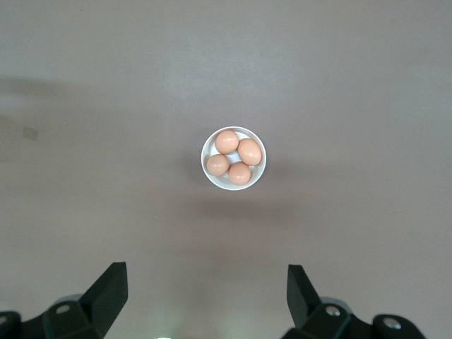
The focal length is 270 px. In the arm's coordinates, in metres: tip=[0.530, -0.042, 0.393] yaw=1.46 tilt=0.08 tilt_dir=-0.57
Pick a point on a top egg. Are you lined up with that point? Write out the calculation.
Top egg: pixel (227, 141)
Where the gripper would land: (226, 167)
Error right in the picture ≈ 0.001 m
Error up in the picture ≈ 0.047 m
Picture right, in the arm's axes = (cos(yaw), sin(yaw)) = (cos(1.46), sin(1.46)) = (0.111, 0.994)
Picture up, in the arm's axes = (-sin(yaw), cos(yaw)) = (-0.994, 0.111)
Move = error right × picture right + error up × picture up = 0.001 × (0.111, 0.994) + 0.047 × (-0.994, 0.111) = (-0.047, 0.006) m
New position = tip + move = (0.530, -0.042) + (-0.047, 0.006) = (0.483, -0.036) m
Distance to move = √((-0.047)² + 0.006²) = 0.047 m
Lined up (within 0.02 m)? 0.047 ≥ 0.02, so no
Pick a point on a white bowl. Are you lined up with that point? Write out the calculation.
White bowl: pixel (222, 181)
Where the gripper would land: (226, 167)
Error right in the picture ≈ -0.009 m
Error up in the picture ≈ -0.029 m
Picture right, in the arm's axes = (cos(yaw), sin(yaw)) = (cos(1.46), sin(1.46)) = (0.111, 0.994)
Picture up, in the arm's axes = (-sin(yaw), cos(yaw)) = (-0.994, 0.111)
Move = error right × picture right + error up × picture up = -0.009 × (0.111, 0.994) + (-0.029) × (-0.994, 0.111) = (0.028, -0.012) m
New position = tip + move = (0.530, -0.042) + (0.028, -0.012) = (0.558, -0.054) m
Distance to move = √(0.028² + (-0.012)²) = 0.030 m
Lined up (within 0.02 m)? 0.030 ≥ 0.02, so no
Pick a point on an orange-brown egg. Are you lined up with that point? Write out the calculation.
Orange-brown egg: pixel (239, 171)
Where the gripper would land: (226, 167)
Error right in the picture ≈ 0.023 m
Error up in the picture ≈ -0.008 m
Picture right, in the arm's axes = (cos(yaw), sin(yaw)) = (cos(1.46), sin(1.46)) = (0.111, 0.994)
Picture up, in the arm's axes = (-sin(yaw), cos(yaw)) = (-0.994, 0.111)
Move = error right × picture right + error up × picture up = 0.023 × (0.111, 0.994) + (-0.008) × (-0.994, 0.111) = (0.011, 0.022) m
New position = tip + move = (0.530, -0.042) + (0.011, 0.022) = (0.541, -0.020) m
Distance to move = √(0.011² + 0.022²) = 0.025 m
Lined up (within 0.02 m)? 0.025 ≥ 0.02, so no
